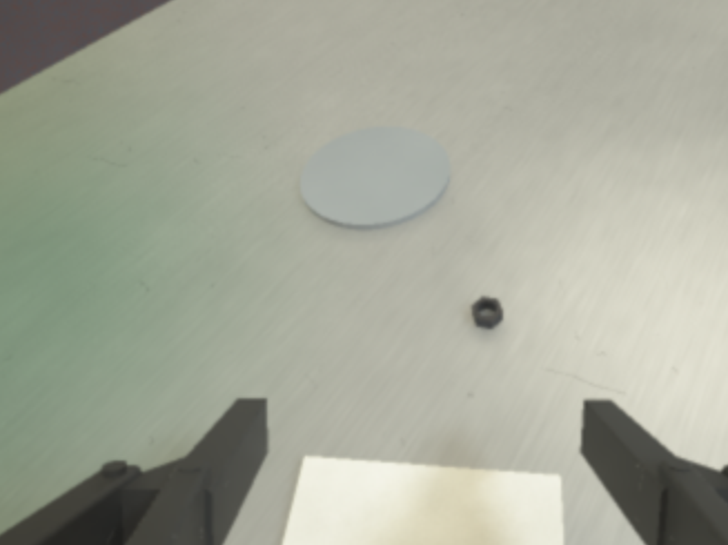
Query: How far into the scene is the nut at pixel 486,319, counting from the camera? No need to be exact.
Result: Depth: 0.25 meters.
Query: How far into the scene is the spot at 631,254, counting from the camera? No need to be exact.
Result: Depth: 0.27 meters.
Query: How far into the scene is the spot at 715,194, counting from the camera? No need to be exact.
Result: Depth: 0.28 meters.
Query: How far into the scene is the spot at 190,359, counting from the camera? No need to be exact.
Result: Depth: 0.27 meters.
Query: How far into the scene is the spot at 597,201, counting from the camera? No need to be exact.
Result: Depth: 0.29 meters.
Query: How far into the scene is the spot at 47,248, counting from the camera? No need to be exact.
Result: Depth: 0.34 meters.
